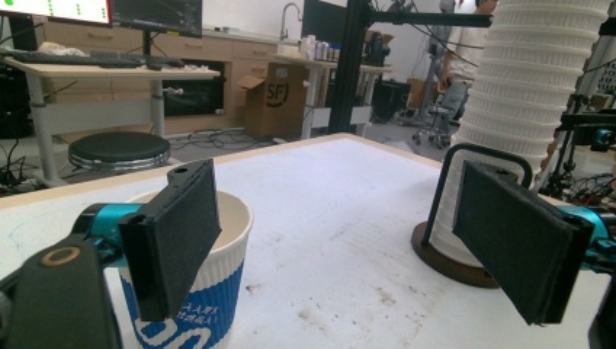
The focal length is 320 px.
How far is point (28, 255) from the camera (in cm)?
26.6
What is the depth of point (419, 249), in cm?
33.3
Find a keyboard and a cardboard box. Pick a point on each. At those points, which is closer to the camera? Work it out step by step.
Keyboard: pixel (26, 57), depth: about 119.9 cm
Cardboard box: pixel (276, 92), depth: about 263.1 cm
Compare the depths: 119.9 < 263.1
Closer to the camera: keyboard
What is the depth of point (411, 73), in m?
4.333
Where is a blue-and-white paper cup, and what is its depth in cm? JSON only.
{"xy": [199, 327], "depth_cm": 17.5}
